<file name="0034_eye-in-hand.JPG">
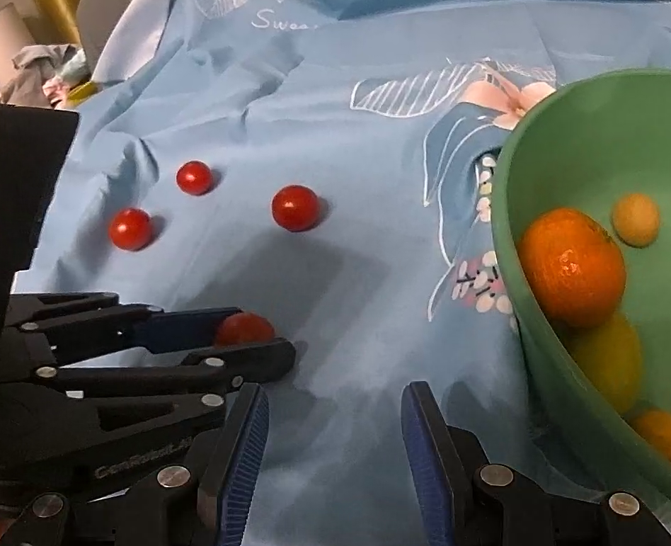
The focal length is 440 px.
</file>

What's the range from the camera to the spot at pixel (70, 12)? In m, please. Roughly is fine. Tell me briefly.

0.88 metres or so.

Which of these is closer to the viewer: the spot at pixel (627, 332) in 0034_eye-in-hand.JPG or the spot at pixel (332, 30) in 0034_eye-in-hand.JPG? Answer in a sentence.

That's the spot at pixel (627, 332) in 0034_eye-in-hand.JPG.

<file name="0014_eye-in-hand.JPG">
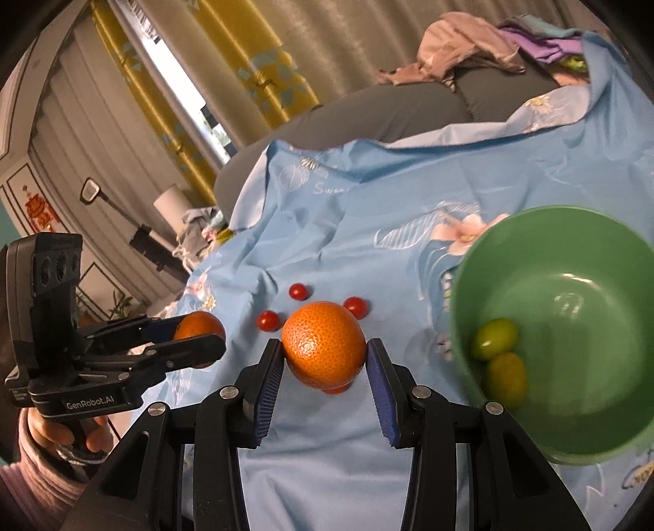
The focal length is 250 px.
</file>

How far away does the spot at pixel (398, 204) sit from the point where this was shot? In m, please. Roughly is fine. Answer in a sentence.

I'd say 0.40 metres.

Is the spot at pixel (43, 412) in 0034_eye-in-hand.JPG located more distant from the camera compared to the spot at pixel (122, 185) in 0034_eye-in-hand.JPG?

No

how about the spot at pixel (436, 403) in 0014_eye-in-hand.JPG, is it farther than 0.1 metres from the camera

No

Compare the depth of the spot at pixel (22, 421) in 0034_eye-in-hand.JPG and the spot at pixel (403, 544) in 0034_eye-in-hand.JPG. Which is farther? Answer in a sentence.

The spot at pixel (403, 544) in 0034_eye-in-hand.JPG is the farther one.

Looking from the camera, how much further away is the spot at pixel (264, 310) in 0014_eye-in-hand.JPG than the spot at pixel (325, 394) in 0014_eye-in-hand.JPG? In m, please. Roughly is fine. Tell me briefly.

About 0.14 metres.

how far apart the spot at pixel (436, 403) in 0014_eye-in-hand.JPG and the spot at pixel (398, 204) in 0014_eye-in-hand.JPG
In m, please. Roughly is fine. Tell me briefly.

Roughly 0.39 metres.

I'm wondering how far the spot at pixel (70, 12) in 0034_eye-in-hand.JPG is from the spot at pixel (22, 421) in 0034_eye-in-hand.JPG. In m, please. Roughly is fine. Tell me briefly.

1.28 metres or so.

